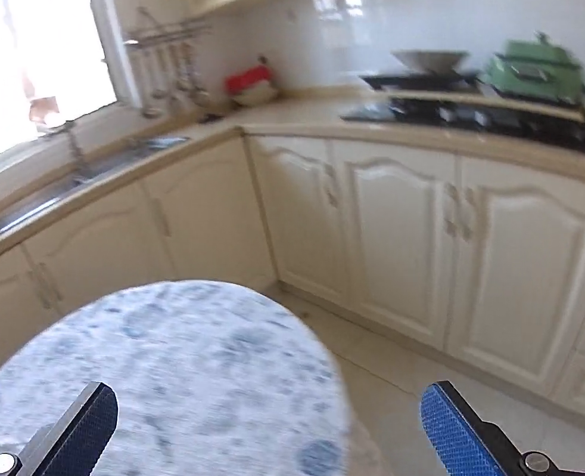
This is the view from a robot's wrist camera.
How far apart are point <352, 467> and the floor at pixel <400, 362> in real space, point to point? 96 cm
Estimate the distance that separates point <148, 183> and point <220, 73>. 91 cm
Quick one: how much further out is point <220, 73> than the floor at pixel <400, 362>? 54 cm
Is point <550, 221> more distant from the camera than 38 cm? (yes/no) yes
